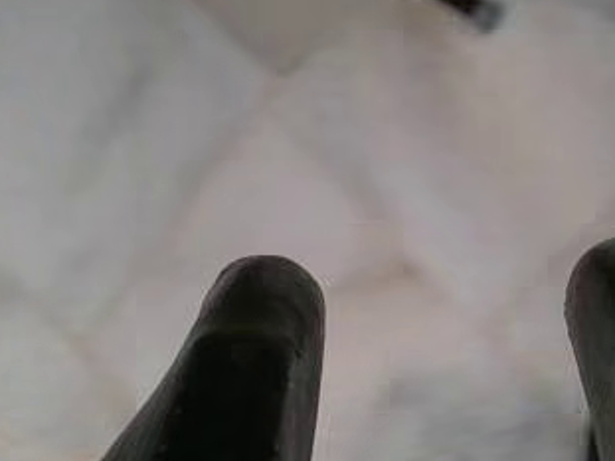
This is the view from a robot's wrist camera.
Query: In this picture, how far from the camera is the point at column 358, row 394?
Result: approximately 25.3 inches
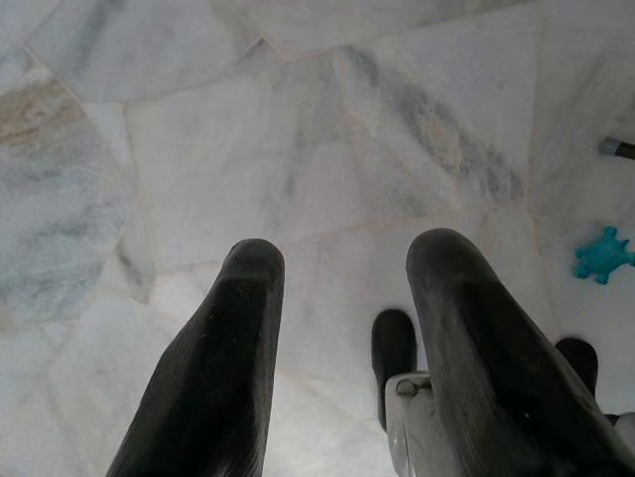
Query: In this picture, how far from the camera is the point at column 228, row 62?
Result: approximately 27.0 inches
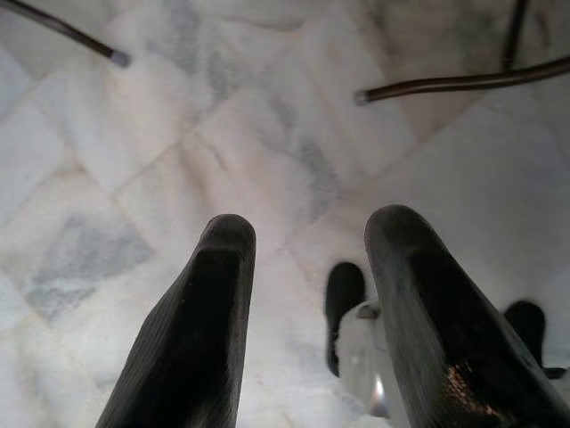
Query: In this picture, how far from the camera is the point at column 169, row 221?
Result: approximately 26.2 inches
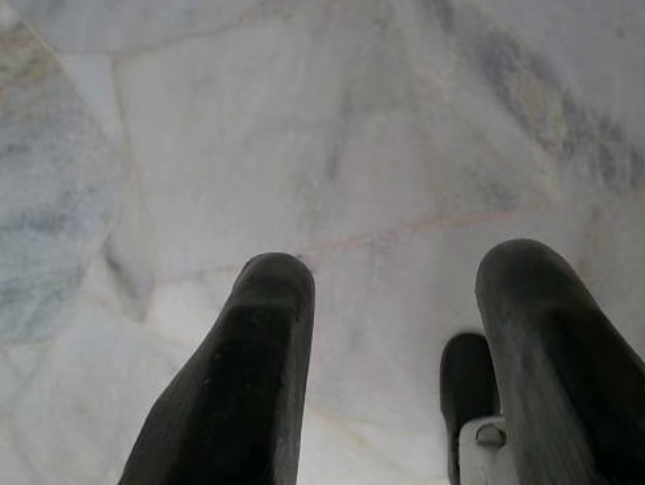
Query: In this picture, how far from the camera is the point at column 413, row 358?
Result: approximately 24.9 inches
